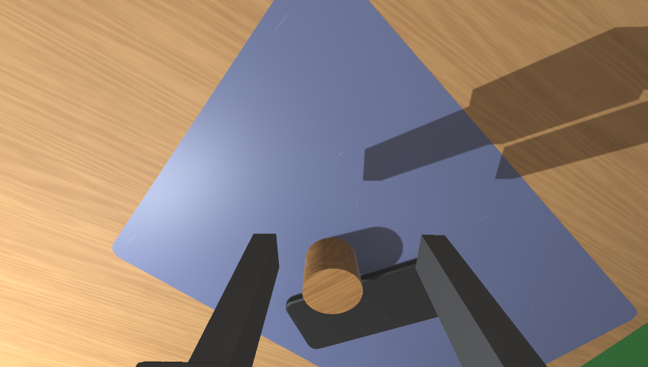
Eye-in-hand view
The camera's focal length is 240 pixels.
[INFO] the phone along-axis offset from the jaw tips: 55 millimeters
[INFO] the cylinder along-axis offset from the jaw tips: 27 millimeters
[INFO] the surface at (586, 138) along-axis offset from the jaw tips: 67 millimeters
